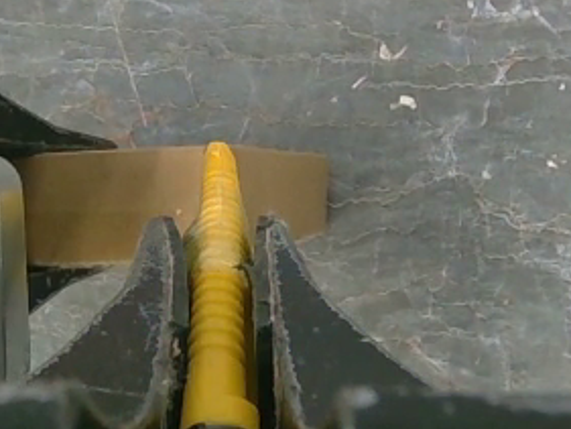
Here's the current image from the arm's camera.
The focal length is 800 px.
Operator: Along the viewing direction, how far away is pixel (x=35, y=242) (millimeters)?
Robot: 225
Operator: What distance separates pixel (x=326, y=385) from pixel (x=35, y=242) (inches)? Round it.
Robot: 6
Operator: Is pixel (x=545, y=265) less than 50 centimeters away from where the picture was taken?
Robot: yes
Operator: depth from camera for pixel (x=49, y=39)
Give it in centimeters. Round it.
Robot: 40
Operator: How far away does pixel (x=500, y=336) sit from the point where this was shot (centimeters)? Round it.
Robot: 32
